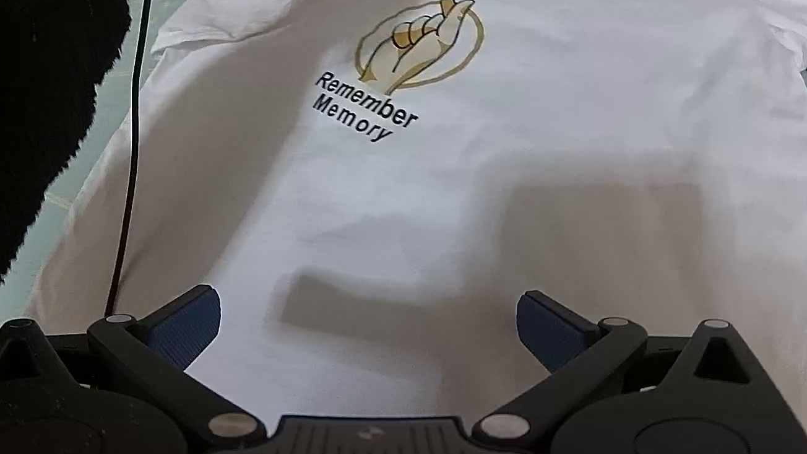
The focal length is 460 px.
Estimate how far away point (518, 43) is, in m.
0.232
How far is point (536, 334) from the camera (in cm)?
11.7
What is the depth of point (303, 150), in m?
0.243
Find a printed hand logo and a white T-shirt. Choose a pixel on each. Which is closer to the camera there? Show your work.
Printed hand logo: pixel (425, 43), depth ≈ 25.6 cm
White T-shirt: pixel (559, 93), depth ≈ 20.6 cm
Compare the depths: 20.6 < 25.6
Closer: white T-shirt
